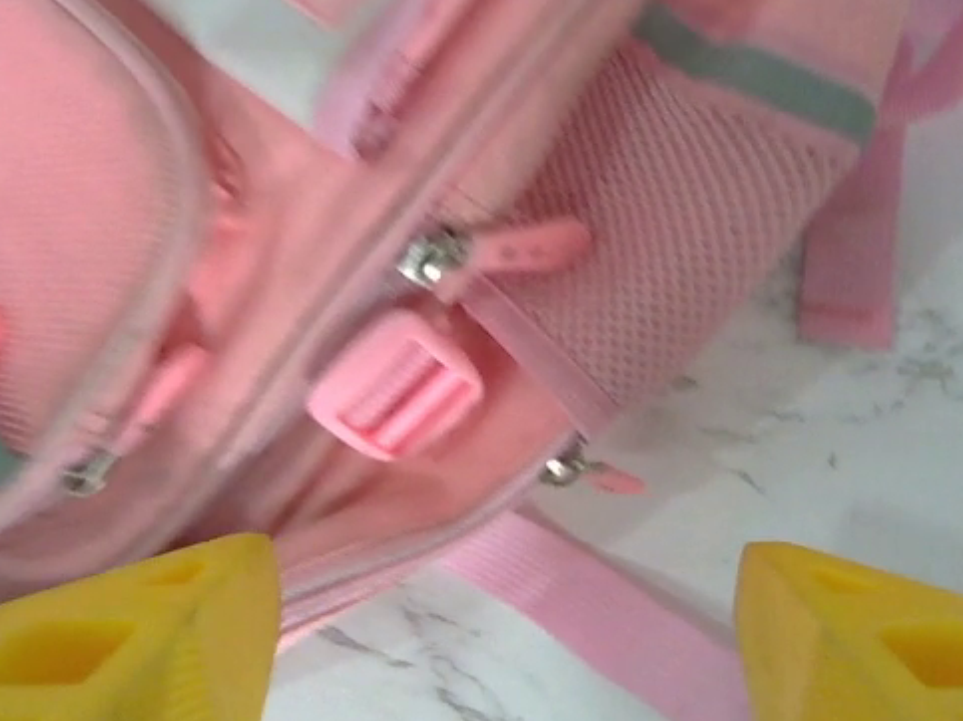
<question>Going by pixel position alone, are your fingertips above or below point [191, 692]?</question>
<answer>above</answer>
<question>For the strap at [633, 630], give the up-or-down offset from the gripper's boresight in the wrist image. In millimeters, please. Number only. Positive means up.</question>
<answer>-110</answer>
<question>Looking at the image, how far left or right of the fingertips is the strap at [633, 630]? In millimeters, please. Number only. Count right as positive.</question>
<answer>35</answer>
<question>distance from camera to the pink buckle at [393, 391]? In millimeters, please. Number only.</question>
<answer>175</answer>
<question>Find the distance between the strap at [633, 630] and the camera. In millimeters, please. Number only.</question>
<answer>219</answer>
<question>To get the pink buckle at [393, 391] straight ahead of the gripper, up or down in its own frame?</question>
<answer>down</answer>
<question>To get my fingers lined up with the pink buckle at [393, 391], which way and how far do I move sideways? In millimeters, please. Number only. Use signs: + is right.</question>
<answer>-26</answer>
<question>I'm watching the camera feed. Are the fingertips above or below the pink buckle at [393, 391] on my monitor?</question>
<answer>below</answer>
